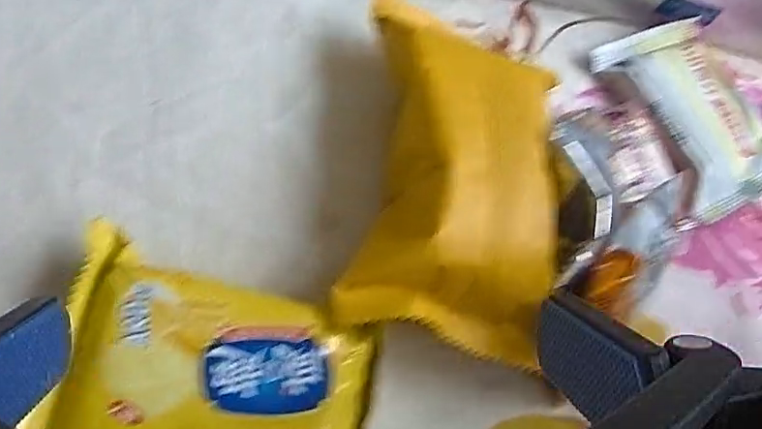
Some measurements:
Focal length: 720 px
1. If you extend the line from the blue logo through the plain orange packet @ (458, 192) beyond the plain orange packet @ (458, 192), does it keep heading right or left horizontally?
right
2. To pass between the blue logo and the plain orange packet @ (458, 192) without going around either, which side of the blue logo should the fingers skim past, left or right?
right
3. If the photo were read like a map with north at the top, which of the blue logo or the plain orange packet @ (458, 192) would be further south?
the blue logo
